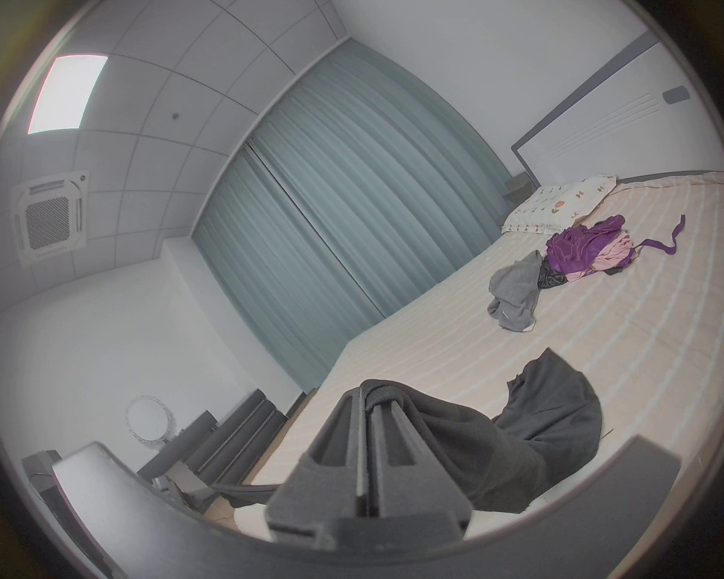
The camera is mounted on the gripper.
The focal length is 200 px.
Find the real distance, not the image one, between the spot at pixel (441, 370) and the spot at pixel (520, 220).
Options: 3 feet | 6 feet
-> 3 feet
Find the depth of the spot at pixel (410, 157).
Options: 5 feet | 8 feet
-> 5 feet
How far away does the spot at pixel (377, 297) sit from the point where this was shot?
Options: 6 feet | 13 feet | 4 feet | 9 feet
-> 6 feet
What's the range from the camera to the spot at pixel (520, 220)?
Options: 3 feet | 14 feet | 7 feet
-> 3 feet
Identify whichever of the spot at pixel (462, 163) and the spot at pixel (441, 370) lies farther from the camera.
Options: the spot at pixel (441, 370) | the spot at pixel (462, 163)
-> the spot at pixel (462, 163)
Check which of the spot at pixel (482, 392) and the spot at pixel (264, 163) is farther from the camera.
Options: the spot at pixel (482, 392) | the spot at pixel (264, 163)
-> the spot at pixel (264, 163)
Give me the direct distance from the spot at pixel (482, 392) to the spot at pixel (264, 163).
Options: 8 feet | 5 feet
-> 8 feet
